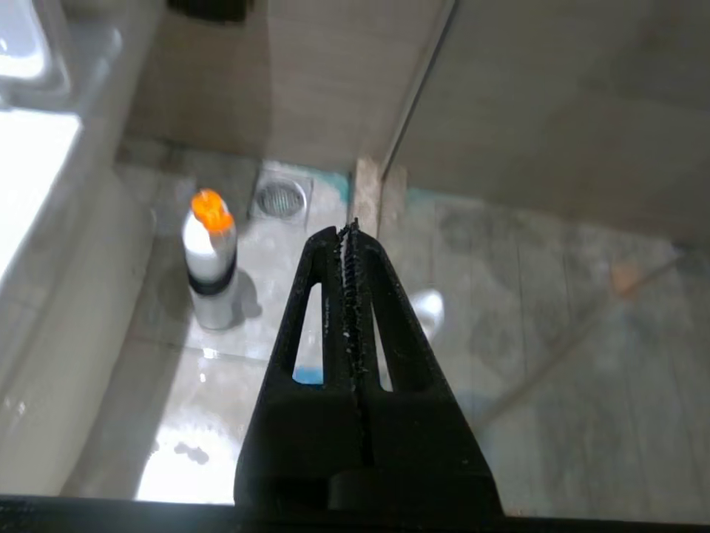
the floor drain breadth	8.4 cm.
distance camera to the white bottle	48.6 cm.
